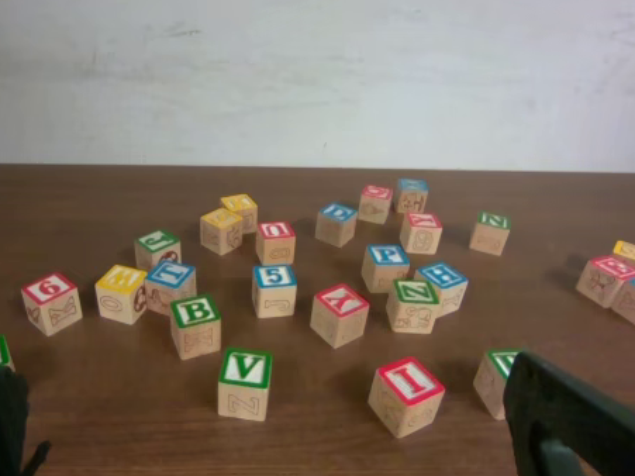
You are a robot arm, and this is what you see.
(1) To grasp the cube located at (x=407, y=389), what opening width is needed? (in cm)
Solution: I'd put it at 4.5 centimeters.
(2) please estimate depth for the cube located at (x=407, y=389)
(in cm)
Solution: About 27.0 centimeters from the camera.
